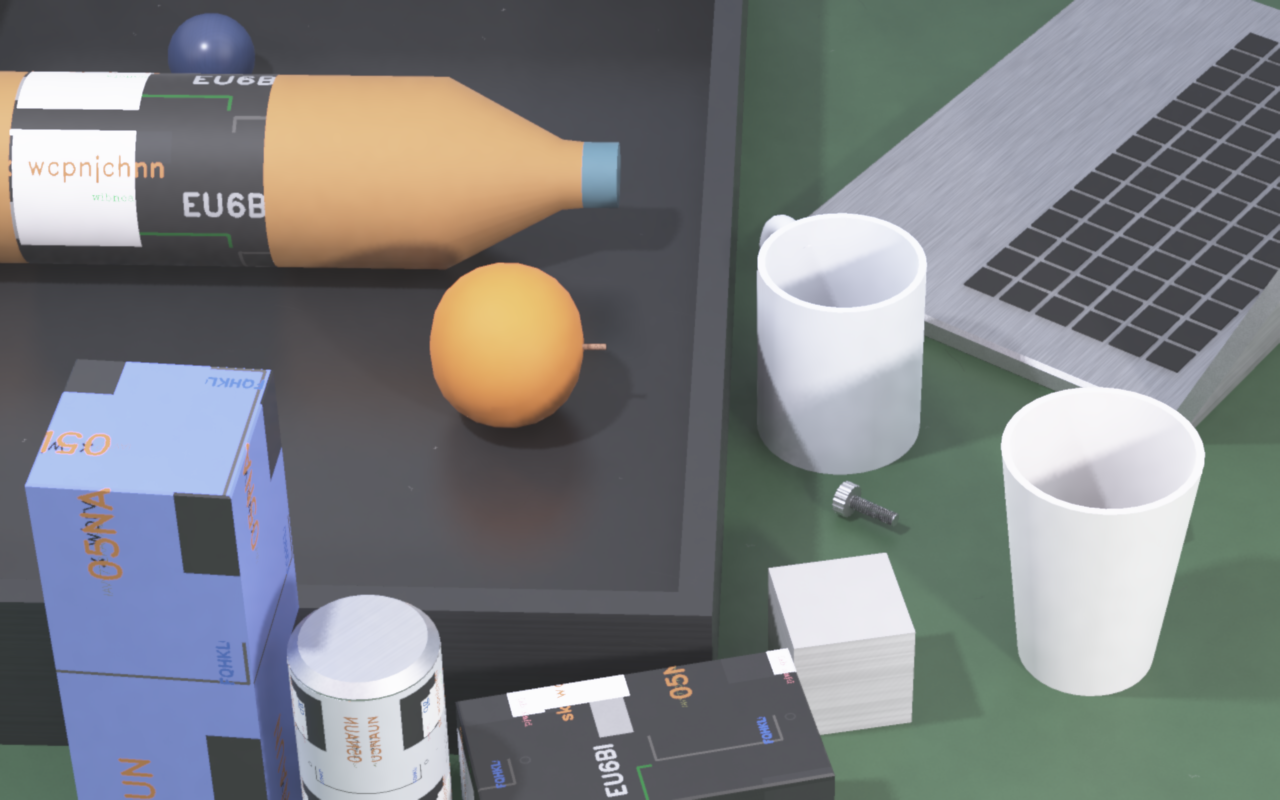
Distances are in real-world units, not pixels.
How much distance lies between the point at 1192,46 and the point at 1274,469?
12.53 inches

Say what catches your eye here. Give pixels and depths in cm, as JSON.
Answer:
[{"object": "cup", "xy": [1095, 556], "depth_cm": 126.8}, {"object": "mug", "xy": [839, 358], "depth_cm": 139.7}]

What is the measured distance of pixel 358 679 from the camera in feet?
3.75

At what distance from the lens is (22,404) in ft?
4.85

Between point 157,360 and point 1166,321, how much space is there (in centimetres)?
45.1

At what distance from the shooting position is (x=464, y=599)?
1263 millimetres

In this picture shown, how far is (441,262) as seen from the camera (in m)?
1.52

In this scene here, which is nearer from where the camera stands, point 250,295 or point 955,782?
point 955,782

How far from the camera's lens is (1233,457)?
4.723ft

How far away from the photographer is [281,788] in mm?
1229

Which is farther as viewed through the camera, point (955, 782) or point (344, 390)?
point (344, 390)

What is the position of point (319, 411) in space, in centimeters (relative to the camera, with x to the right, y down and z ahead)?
(-14.0, 0.5, 147.1)

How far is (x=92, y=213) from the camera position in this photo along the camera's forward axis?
1507mm

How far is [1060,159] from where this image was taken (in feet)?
5.25

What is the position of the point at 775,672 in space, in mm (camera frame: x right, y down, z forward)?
(50, 100, 1236)

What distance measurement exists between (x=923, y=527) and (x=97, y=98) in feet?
1.39

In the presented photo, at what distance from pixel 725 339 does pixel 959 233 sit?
0.21 m

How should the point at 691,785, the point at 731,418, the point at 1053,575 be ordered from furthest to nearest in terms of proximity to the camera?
the point at 731,418 → the point at 1053,575 → the point at 691,785
